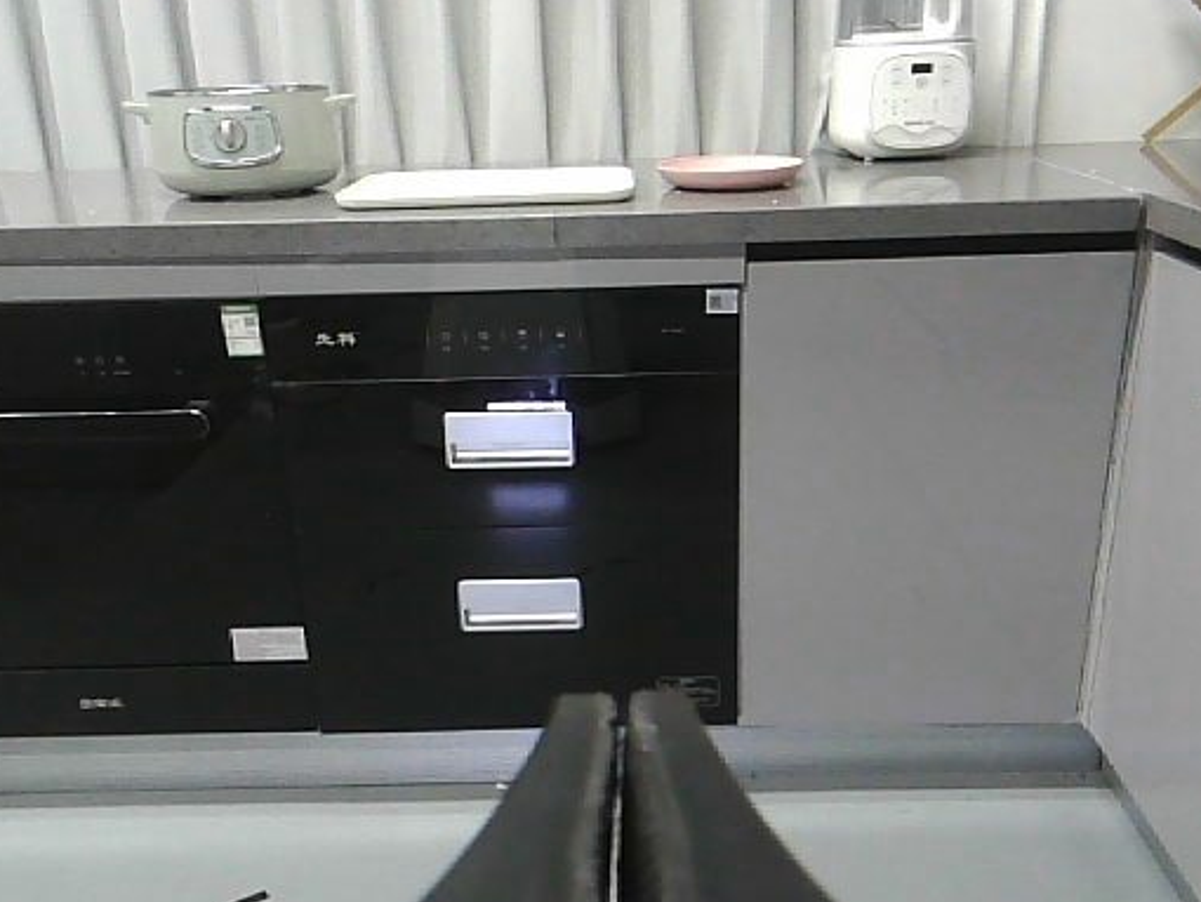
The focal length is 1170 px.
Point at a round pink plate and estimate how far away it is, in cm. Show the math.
Pixel: (773, 170)
Edges: (662, 171), (794, 171)
Size in pixels = 794 - 662 = 132 px
Actual size ~ 17.1 cm
Depth = focal length * actual size / size in pixels = 1170 * 17.1 / 132 = 151.6 cm
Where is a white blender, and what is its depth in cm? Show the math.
Pixel: (903, 55)
Edges: (832, 60), (973, 60)
Size in pixels = 973 - 832 = 141 px
Actual size ~ 20.7 cm
Depth = focal length * actual size / size in pixels = 1170 * 20.7 / 141 = 171.8 cm
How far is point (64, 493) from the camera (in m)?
1.516
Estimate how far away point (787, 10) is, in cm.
188.4
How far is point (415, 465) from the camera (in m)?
1.508
